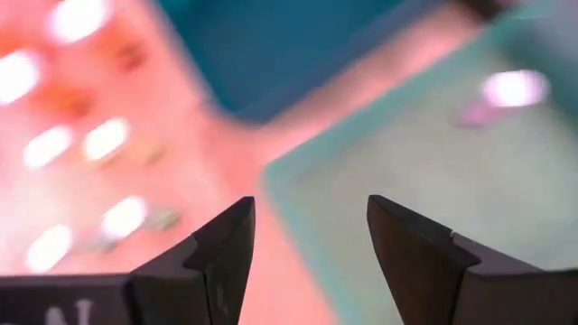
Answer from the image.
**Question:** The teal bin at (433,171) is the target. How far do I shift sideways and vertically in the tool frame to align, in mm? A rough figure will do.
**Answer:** 117mm to the right, 42mm down

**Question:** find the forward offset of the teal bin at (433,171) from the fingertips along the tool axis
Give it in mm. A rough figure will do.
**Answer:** roughly 142mm

